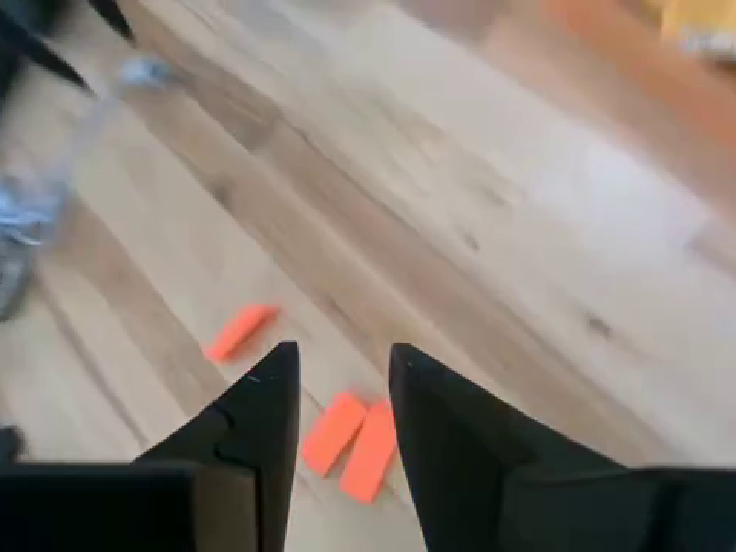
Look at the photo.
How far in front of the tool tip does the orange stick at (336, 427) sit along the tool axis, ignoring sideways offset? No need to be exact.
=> That'd be 6 in.
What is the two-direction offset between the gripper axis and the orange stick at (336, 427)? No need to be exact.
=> It's 1 in to the right and 5 in down in the gripper's frame.
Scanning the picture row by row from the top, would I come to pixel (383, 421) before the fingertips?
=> No.
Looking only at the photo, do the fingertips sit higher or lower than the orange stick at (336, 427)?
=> In the photo, the fingertips appear higher than the orange stick at (336, 427).
